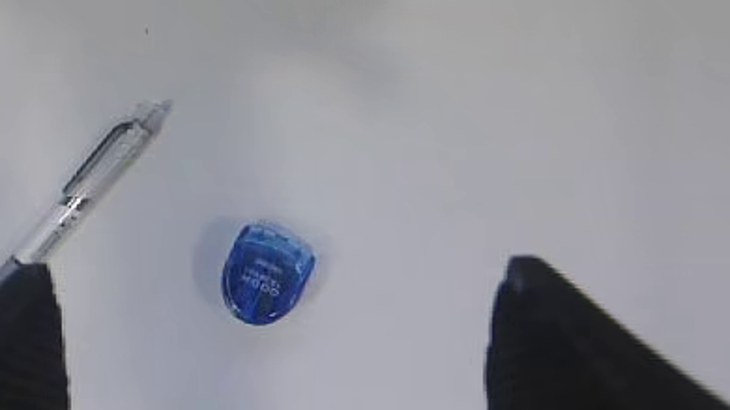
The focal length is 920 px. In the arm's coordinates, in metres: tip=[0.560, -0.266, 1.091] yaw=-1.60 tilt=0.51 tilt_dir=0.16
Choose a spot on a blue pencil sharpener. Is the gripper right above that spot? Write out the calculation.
Blue pencil sharpener: at (268, 268)
Where the gripper would land: (327, 197)
Gap right in the picture: about -0.026 m
Gap up in the picture: about -0.030 m
Picture right, in the arm's axes = (cos(yaw), sin(yaw)) = (cos(-1.60), sin(-1.60)) = (-0.029, -1.000)
Picture up, in the arm's axes = (-sin(yaw), cos(yaw)) = (1.000, -0.029)
Move = gap right * picture right + gap up * picture up = -0.026 * (-0.029, -1.000) + (-0.030) * (1.000, -0.029) = (-0.029, 0.027) m
New position = tip + move = (0.560, -0.266) + (-0.029, 0.027) = (0.531, -0.239) m
Length of the move = sqrt((-0.029)^2 + 0.027^2) = 0.040 m
Lined up (within 0.02 m)? 0.040 >= 0.02, so no
